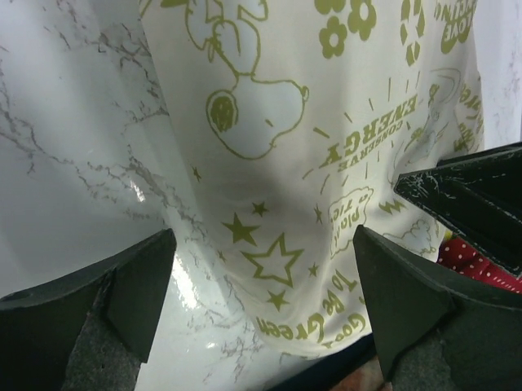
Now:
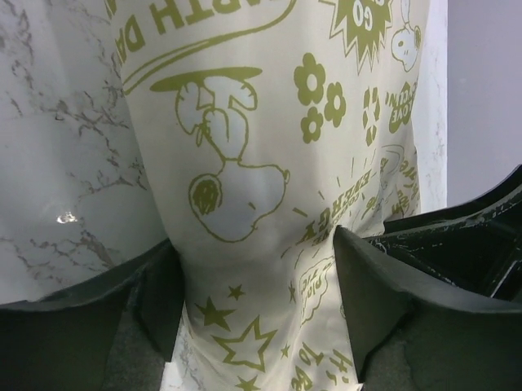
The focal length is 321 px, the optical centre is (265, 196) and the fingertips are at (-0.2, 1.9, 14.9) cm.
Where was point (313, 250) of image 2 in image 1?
[341, 176]
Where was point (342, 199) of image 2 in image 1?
[377, 124]
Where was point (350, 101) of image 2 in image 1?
[381, 10]
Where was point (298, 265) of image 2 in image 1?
[325, 191]
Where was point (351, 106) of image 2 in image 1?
[384, 16]
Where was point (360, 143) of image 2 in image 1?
[399, 62]
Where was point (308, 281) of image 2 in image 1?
[341, 211]
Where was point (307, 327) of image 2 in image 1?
[340, 257]
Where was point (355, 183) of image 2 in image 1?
[394, 109]
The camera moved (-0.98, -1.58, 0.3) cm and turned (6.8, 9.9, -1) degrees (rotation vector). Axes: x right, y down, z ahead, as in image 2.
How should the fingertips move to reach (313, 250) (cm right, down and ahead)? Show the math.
Match in image 1: (341, 176)
Lens distortion: small
With the camera's turn undone = (341, 176) rotated by (-6.8, -9.9, 1) degrees = (284, 215)
Disparity in y = 215 − 250 = -35 px
Pixels from centre = 215 − 196 = 19 px
Depth = (focal length × move down − pixels from centre × move ahead) ÷ disparity = (321 × (-1.58) − 19 × 0.3) ÷ (-35) = (-507.18 − 5.7) ÷ (-35) = -512.88 ÷ (-35) = 14.7 cm
Right of the camera = (x − centre x) × depth ÷ focal length = (313 − 265) × 14.7 ÷ 321 = 2.2 cm
Down from the camera = (y − centre y) × depth ÷ focal length = (250 − 196) × 14.7 ÷ 321 = 2.5 cm
Offset = (right, down, depth) − fingertips = (2.2, 2.5, 14.7) − (-0.2, 1.9, 14.9) = (2.4, 0.6, -0.2) cm
Between the fingers? maybe
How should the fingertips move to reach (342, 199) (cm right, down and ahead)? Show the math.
Match in image 1: (377, 124)
Lens distortion: small
With the camera's turn undone = (377, 124) rotated by (-6.8, -9.9, 1) degrees = (317, 167)
Disparity in y = 167 − 199 = -32 px
Pixels from centre = 167 − 196 = -29 px
Depth = (focal length × move down − pixels from centre × move ahead) ÷ disparity = (321 × (-1.58) − (-29) × 0.3) ÷ (-32) = (-507.18 − (-8.7)) ÷ (-32) = -498.48 ÷ (-32) = 15.6 cm
Right of the camera = (x − centre x) × depth ÷ focal length = (342 − 265) × 15.6 ÷ 321 = 3.7 cm
Down from the camera = (y − centre y) × depth ÷ focal length = (199 − 196) × 15.6 ÷ 321 = 0.1 cm
Offset = (right, down, depth) − fingertips = (3.7, 0.1, 15.6) − (-0.2, 1.9, 14.9) = (3.9, -1.8, 0.7) cm
Between the fingers? no
